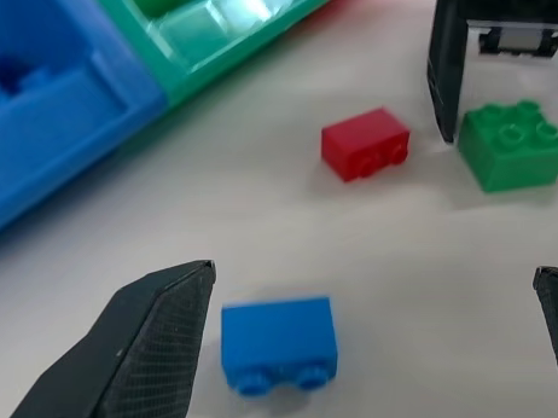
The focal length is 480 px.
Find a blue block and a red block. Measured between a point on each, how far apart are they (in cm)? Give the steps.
Blue block: at (279, 342), depth ≈ 13.2 cm
Red block: at (360, 145), depth ≈ 19.3 cm
Gap in the image plane ≈ 7.2 cm
Depth gap = 19.3 − 13.2 = 6.1 cm
Total distance = √(gap in the image plane² + depth gap²) = √(7.2² + 6.1²) = 9.4 cm
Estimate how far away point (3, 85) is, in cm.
19.9
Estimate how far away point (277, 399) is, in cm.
13.3
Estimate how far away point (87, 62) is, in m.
0.17
